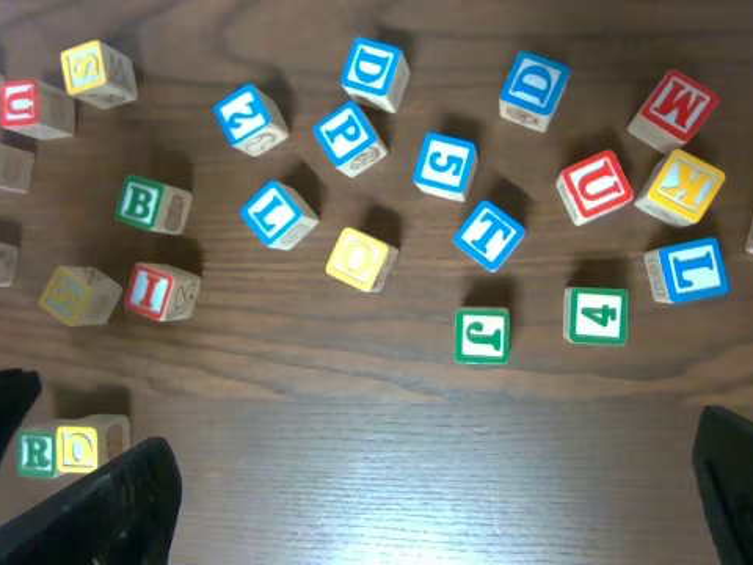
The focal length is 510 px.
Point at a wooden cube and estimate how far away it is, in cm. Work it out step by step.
Location: (98, 68)
Edges: (93, 41), (105, 108)
Size in pixels = √((105 − 93)² + (108 − 41)²) = 68 px
Actual size ≈ 4.3 cm
Depth = focal length × actual size / size in pixels = 510 × 4.3 / 68 = 32.2 cm
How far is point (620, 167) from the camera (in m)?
0.304
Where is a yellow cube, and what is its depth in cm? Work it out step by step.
Location: (686, 179)
Edges: (653, 174), (708, 205)
Size in pixels = √((708 − 653)² + (205 − 174)²) = 63 px
Actual size ≈ 3.3 cm
Depth = focal length × actual size / size in pixels = 510 × 3.3 / 63 = 26.7 cm
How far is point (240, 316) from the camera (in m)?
0.341
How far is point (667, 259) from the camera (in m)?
0.271
